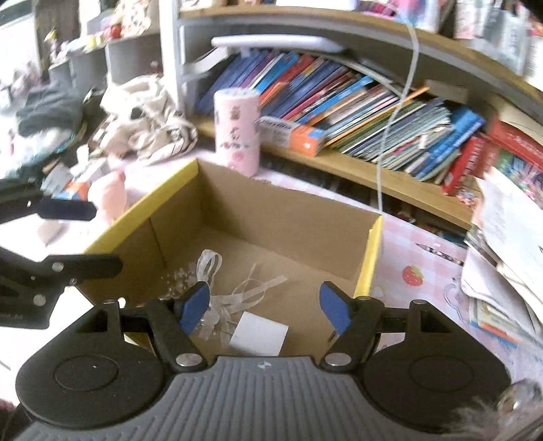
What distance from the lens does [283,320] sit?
288 millimetres

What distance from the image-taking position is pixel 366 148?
0.472m

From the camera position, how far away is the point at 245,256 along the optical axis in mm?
354

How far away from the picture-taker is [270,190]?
0.960ft

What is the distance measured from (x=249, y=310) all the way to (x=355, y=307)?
21.5cm

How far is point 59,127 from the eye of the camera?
1.676 feet

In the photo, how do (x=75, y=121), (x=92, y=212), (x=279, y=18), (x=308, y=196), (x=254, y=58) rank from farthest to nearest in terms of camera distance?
(x=75, y=121), (x=254, y=58), (x=279, y=18), (x=308, y=196), (x=92, y=212)

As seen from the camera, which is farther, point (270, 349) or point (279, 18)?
point (279, 18)

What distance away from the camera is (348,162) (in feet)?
1.586

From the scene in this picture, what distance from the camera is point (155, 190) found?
26.7cm

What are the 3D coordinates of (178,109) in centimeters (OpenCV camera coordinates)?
(-20.3, -28.3, 54.5)

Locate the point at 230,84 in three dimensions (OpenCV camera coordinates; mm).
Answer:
(-75, -341, 541)

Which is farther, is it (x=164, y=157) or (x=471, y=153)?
(x=164, y=157)

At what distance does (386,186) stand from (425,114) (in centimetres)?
16.5

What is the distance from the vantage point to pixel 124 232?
240 mm

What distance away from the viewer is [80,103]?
547 millimetres

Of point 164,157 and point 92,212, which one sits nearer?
point 92,212

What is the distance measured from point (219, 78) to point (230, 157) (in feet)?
0.841

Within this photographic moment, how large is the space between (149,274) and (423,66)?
61.5cm

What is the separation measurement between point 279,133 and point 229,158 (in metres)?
0.121

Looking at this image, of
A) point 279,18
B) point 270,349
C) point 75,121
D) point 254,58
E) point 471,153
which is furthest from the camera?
point 75,121

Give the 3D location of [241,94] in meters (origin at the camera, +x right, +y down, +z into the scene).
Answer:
(-0.036, -0.226, 0.396)

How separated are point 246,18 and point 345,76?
0.881 feet
